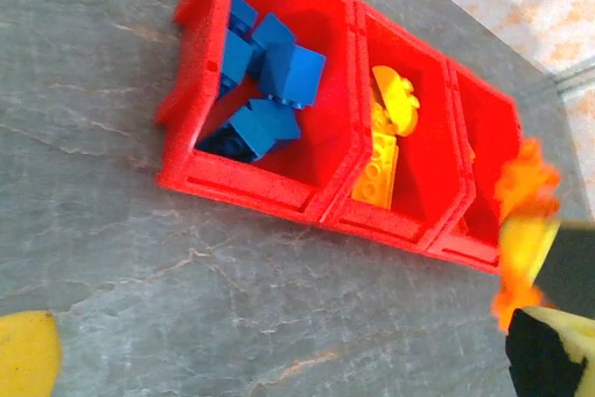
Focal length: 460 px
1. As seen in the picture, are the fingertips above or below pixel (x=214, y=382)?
Above
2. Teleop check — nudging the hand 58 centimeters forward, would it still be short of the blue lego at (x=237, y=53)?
No
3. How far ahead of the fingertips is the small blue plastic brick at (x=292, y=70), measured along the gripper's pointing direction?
Roughly 254 millimeters
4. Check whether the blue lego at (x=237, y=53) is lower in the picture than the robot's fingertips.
No
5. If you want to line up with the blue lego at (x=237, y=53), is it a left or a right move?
Left
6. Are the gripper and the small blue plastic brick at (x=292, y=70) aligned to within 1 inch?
Yes
